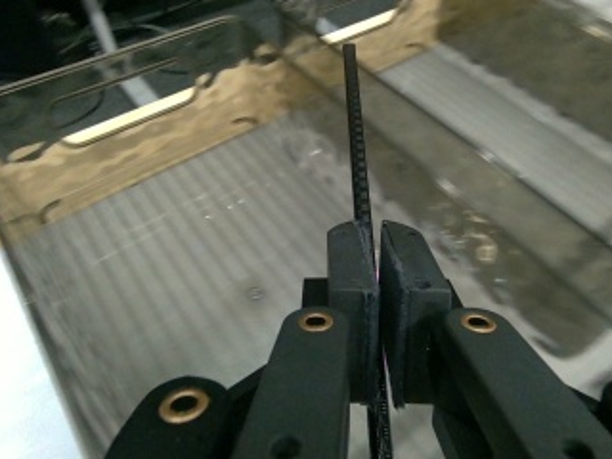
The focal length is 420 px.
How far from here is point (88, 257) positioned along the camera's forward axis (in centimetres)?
24.4

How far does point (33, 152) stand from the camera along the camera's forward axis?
24.2 centimetres

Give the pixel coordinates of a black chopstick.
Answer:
(356, 134)

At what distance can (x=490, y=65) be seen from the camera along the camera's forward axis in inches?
13.07

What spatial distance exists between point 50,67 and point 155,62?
4.067 ft

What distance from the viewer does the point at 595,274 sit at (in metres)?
0.162

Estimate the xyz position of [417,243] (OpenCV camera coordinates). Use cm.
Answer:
(2.5, 0.3, 9.2)

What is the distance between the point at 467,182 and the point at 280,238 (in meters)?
0.109

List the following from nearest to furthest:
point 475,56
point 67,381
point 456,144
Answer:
point 67,381 < point 456,144 < point 475,56

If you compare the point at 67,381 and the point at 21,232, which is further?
the point at 21,232

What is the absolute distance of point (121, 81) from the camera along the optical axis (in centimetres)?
23.9

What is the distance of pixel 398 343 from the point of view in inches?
3.08

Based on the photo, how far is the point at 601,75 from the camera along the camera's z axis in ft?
0.866

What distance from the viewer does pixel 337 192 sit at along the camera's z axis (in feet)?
0.841

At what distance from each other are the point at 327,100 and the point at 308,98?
19 mm

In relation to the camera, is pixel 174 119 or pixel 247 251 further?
pixel 174 119

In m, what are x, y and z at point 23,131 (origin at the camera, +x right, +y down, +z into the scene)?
(-0.151, -0.053, 0.230)
